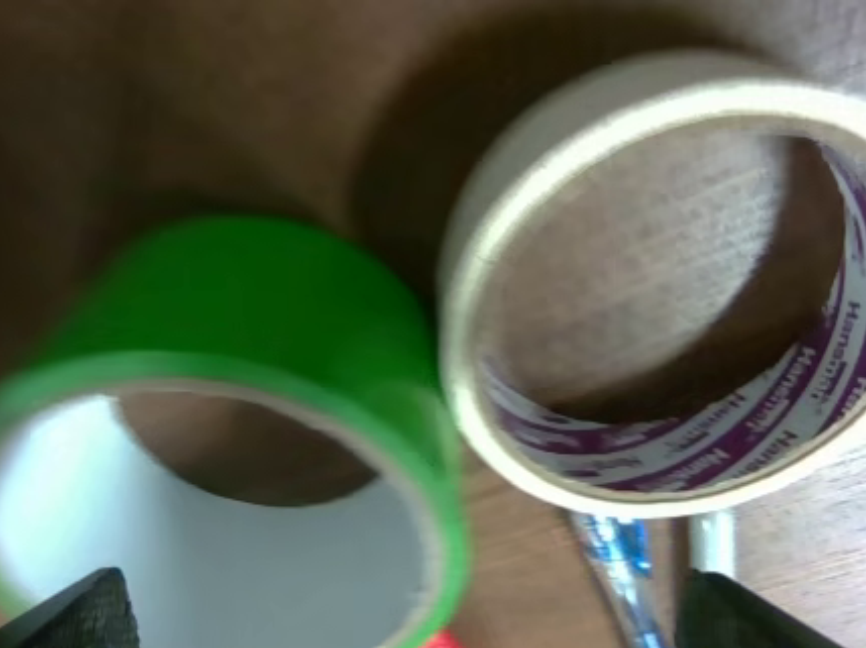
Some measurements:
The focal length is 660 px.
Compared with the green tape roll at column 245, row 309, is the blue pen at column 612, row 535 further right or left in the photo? right
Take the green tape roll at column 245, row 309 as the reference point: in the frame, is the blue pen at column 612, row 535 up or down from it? down
